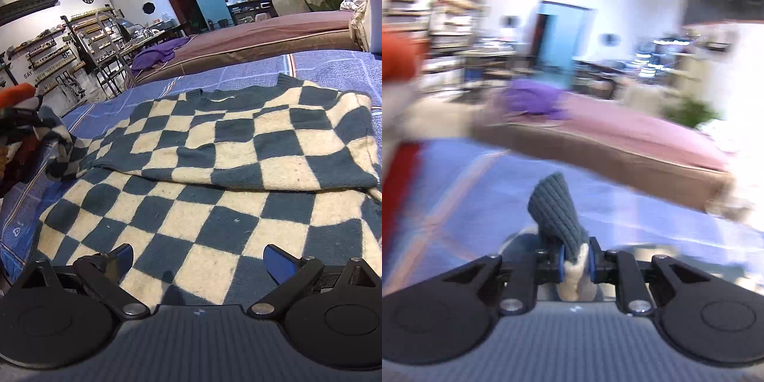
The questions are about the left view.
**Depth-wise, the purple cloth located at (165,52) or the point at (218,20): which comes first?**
From the camera's viewpoint, the closer of the purple cloth located at (165,52) and the point at (218,20) is the purple cloth located at (165,52).

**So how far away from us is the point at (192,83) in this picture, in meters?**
Relative to the camera, the point at (192,83) sits at a depth of 0.491 m.

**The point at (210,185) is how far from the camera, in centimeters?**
The range from the camera to the point at (210,185) is 25.0 cm.

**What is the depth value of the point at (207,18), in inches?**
The point at (207,18) has a depth from the camera of 146.4 in.

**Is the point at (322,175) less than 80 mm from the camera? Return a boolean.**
false

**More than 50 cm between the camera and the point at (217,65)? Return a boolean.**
true

